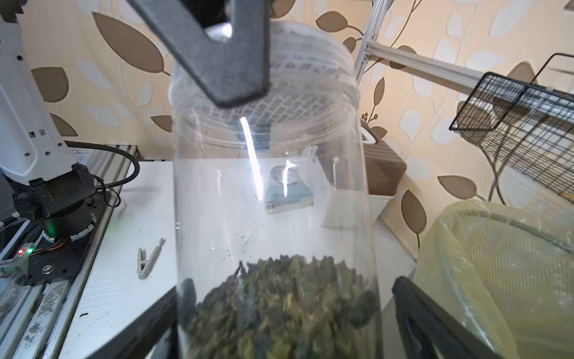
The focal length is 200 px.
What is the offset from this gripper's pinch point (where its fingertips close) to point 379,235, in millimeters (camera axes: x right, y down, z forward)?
(259, 114, 502)

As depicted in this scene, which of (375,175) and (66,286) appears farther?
(375,175)

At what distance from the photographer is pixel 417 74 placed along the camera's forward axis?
0.56 meters

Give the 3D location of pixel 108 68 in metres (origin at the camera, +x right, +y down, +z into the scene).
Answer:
(-0.493, -0.267, 0.538)

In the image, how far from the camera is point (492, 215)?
291 mm

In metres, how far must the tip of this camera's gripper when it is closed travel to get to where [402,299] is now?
0.05

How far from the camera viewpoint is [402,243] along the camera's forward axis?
23.09 inches

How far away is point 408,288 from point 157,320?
98mm

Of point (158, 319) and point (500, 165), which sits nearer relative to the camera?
point (158, 319)

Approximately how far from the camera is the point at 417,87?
56.5cm

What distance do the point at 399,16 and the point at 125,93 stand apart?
84.4 centimetres

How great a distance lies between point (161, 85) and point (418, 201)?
808 millimetres

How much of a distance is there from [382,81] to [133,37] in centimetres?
73.5

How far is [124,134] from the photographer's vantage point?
0.64 metres

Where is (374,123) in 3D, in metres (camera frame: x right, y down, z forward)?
(0.291, -0.173, 0.708)

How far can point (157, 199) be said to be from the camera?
519mm

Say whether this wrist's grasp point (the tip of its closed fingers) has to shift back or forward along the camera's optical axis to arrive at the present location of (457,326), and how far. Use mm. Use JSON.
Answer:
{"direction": "back", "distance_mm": 29}

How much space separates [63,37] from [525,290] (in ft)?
3.29

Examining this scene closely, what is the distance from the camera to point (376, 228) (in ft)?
2.02

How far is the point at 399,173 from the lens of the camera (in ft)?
1.71

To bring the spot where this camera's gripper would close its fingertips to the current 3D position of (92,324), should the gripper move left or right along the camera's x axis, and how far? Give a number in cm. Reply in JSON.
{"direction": "left", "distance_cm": 30.7}

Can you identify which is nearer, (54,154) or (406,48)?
(54,154)

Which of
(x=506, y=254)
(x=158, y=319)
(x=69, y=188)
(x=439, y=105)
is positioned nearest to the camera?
(x=158, y=319)

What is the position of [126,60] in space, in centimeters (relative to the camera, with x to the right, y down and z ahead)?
(-44.5, -29.0, 54.0)

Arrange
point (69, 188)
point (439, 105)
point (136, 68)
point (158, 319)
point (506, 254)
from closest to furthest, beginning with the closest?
point (158, 319), point (506, 254), point (69, 188), point (439, 105), point (136, 68)

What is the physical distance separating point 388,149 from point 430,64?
224mm

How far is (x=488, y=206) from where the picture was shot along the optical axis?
0.951ft
